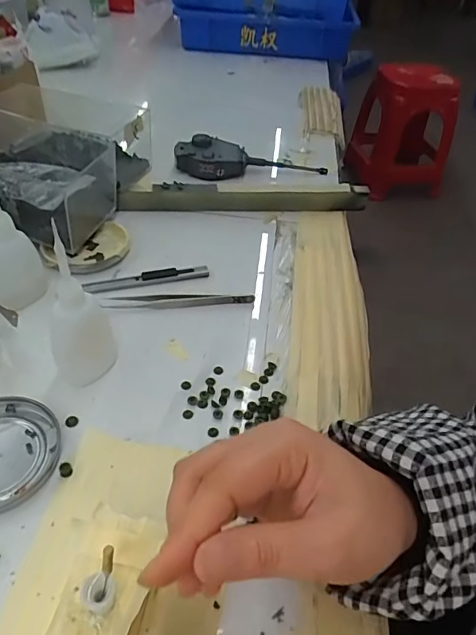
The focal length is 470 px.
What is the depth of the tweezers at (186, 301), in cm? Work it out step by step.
Edge pixels: (101, 304), (254, 299)
True span parallel to the image plane ≈ 13.3 cm
Apparent span = √((254 - 101)² + (304 - 299)²) = 153 px
Depth = focal length · true span / apparent span = 470 · 13.3 / 153 = 40.9 cm
